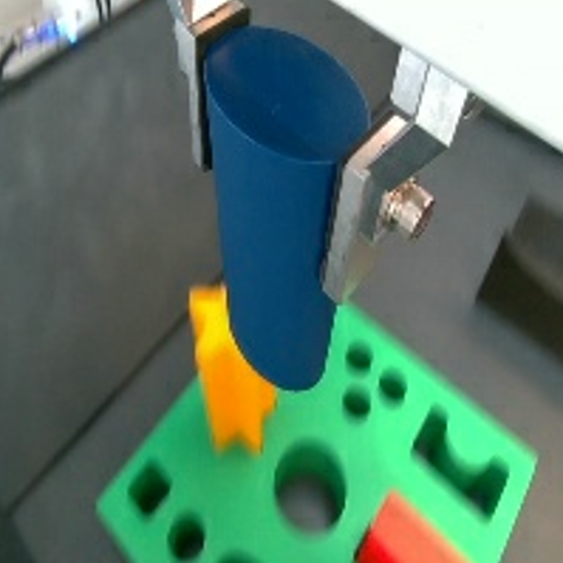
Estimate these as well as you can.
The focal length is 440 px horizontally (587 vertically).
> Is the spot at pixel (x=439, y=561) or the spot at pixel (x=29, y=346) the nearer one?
the spot at pixel (x=439, y=561)
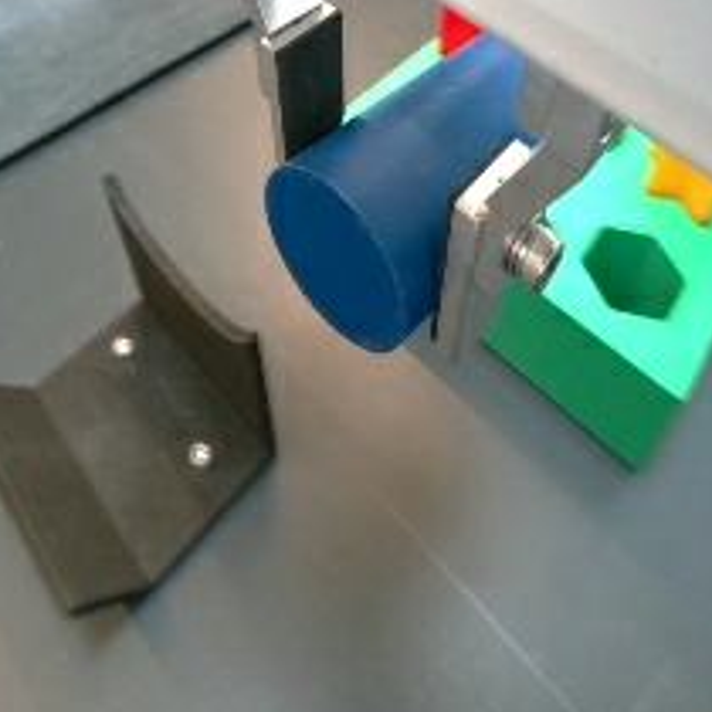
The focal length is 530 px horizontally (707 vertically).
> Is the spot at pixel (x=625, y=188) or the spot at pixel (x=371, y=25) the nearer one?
the spot at pixel (x=625, y=188)
